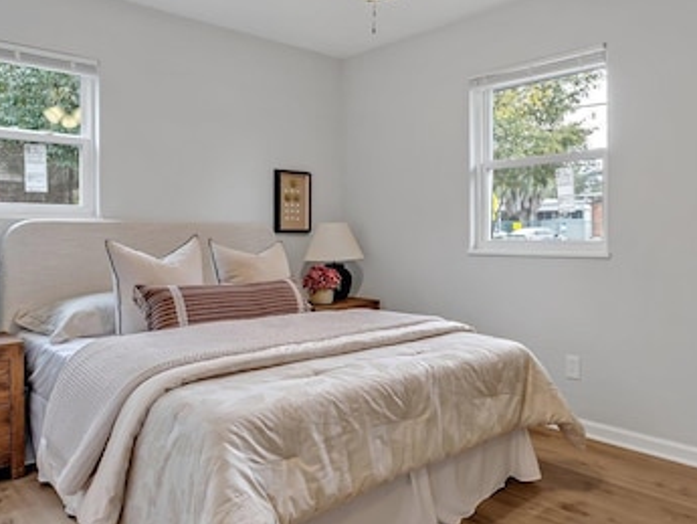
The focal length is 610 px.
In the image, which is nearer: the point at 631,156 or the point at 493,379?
the point at 493,379

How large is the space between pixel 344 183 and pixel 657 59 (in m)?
2.59

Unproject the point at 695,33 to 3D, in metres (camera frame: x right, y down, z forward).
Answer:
(1.74, -1.14, 2.87)

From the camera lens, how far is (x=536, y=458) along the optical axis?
2991mm

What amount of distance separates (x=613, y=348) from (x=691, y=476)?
2.39 feet

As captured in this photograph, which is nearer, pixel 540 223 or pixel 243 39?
pixel 540 223

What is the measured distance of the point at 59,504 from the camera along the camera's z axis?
2.70 m

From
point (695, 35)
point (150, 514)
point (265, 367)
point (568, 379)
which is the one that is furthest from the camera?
point (568, 379)

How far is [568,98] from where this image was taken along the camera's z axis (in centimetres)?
352

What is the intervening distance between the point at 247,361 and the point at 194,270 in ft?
4.49

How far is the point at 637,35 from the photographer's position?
3.09 m

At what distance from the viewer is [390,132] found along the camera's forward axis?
454 cm

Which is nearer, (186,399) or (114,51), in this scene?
(186,399)

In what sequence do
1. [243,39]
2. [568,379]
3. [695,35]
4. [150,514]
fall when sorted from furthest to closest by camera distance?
[243,39] > [568,379] > [695,35] > [150,514]

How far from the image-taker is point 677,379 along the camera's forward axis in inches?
118

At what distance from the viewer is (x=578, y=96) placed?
3.47 m

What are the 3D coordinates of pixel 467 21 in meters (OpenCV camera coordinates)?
(0.80, -1.60, 3.95)

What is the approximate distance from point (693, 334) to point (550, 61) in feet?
5.74

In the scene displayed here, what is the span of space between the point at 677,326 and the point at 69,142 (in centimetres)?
354

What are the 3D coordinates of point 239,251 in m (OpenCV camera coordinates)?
(-0.68, -0.07, 3.91)

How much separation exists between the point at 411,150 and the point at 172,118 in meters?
1.64

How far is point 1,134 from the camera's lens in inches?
136

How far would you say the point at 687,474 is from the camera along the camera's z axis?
284 centimetres
